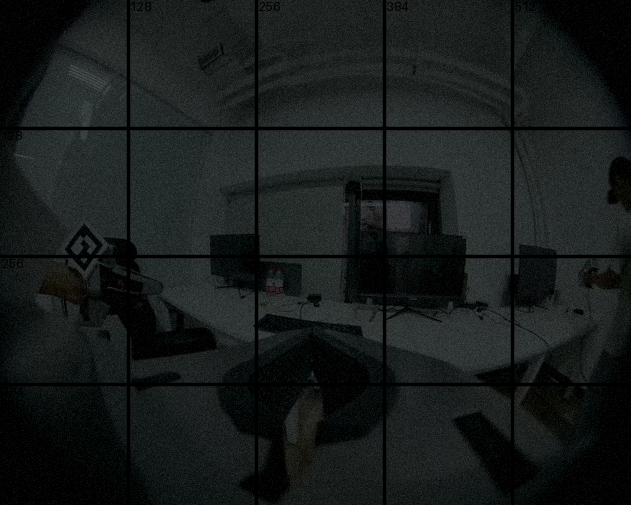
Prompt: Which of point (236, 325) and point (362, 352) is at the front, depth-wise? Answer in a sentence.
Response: Comparing point (236, 325) with point (362, 352), the nearer to the camera is point (362, 352).

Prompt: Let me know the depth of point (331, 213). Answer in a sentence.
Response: The picture puts point (331, 213) at a depth of 119.2 cm.

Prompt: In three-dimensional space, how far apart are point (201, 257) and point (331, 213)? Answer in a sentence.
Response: Going straight from point (201, 257) to point (331, 213) covers 130.8 cm.

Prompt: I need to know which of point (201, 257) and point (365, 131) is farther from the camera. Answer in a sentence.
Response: Of point (201, 257) and point (365, 131), the more distant from the viewpoint is point (201, 257).

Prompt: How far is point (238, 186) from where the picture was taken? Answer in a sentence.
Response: Measured from the camera, point (238, 186) is 136.3 cm away.

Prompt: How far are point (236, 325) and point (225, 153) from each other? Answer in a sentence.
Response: As the crow flies, point (236, 325) to point (225, 153) is 181.7 cm.

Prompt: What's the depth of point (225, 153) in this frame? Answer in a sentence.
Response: Judging by eye, point (225, 153) is 136.1 cm from the camera.

